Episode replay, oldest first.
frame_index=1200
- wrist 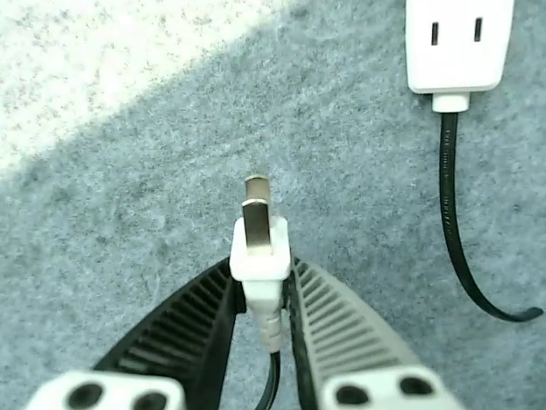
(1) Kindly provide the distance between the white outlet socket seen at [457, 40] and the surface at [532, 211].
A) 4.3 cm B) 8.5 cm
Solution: B
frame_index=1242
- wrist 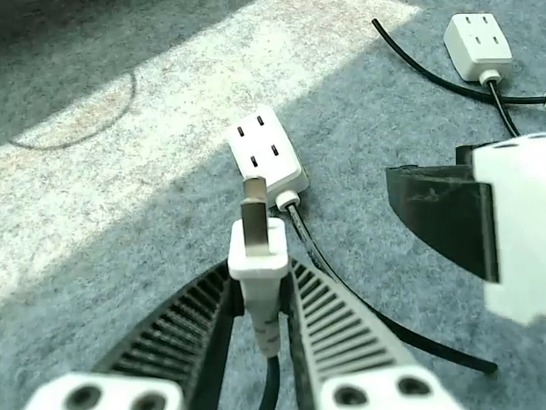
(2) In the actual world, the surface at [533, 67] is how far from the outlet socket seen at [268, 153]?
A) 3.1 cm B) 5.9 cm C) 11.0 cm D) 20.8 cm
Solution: D
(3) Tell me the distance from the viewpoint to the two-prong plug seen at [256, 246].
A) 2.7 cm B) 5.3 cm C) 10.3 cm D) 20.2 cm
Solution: C
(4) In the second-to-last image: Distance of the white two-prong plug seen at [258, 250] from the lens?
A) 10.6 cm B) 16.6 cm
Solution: A
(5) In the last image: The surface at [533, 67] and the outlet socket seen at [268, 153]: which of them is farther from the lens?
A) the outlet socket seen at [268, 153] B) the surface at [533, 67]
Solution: B
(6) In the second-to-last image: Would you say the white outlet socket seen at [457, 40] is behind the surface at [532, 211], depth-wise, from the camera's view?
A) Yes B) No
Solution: B
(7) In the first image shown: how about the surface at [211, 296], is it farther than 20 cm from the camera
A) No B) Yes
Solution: A
